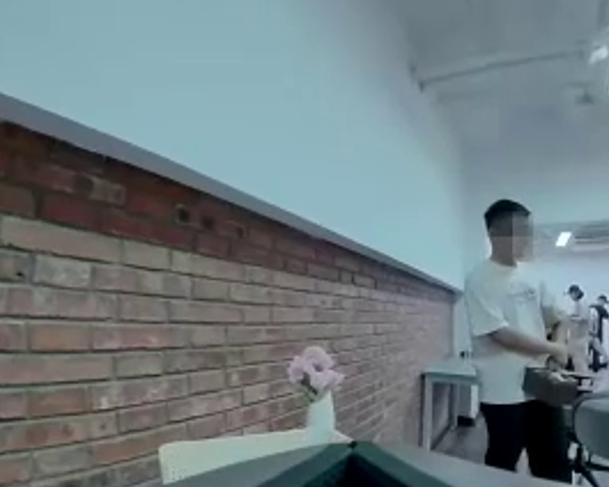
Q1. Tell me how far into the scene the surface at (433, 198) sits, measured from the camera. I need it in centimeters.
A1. 230.4

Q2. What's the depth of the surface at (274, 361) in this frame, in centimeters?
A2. 102.8

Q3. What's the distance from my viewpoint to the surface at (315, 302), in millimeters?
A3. 1247

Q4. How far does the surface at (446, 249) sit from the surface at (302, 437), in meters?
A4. 2.230

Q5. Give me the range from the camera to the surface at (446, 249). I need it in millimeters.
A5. 2559

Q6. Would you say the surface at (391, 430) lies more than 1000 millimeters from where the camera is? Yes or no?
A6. yes

